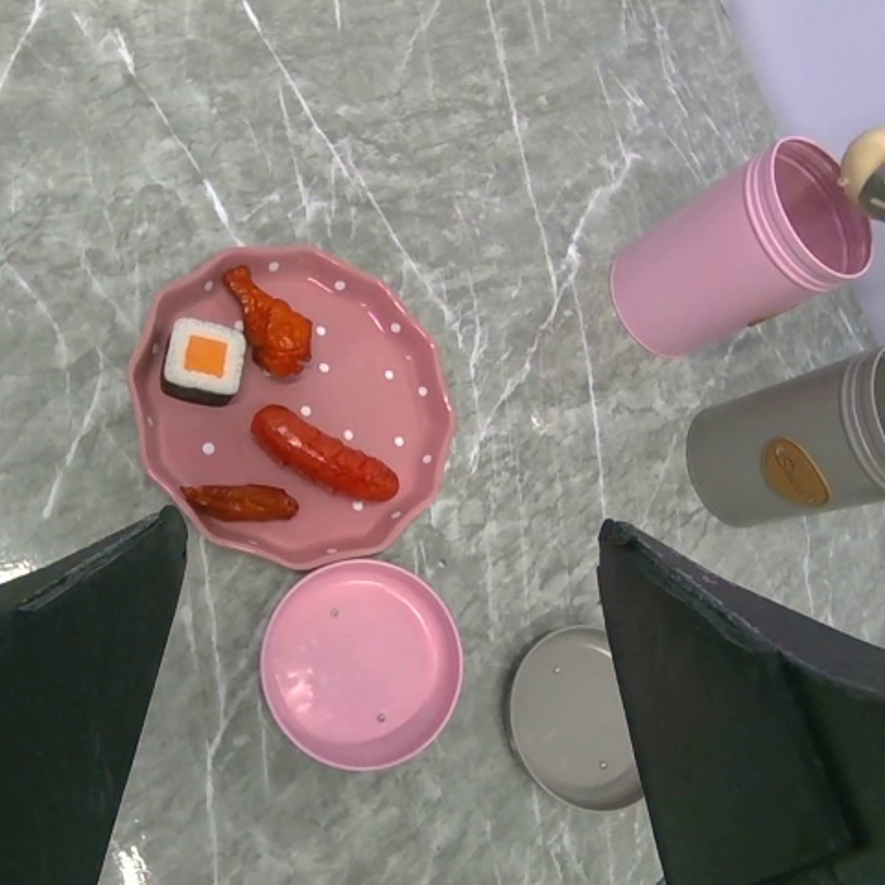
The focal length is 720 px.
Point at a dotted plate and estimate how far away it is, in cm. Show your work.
Pixel: (373, 388)
Endpoints: (135, 354), (447, 455)
Apparent span = sqrt((447 - 135)^2 + (455 - 354)^2) = 328 px
Actual span ≈ 19.2 cm
Depth = focal length * actual span / apparent span = 720 * 19.2 / 328 = 42.1 cm
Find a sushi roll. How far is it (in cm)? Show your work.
Pixel: (205, 351)
Endpoints: (194, 401), (214, 324)
Apparent span = sqrt((214 - 194)^2 + (401 - 324)^2) = 80 px
Actual span ≈ 4.4 cm
Depth = focal length * actual span / apparent span = 720 * 4.4 / 80 = 39.6 cm
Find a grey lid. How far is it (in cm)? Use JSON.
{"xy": [565, 714], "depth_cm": 46.9}
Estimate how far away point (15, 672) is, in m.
0.088
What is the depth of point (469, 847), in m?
0.426
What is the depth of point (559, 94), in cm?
62.5
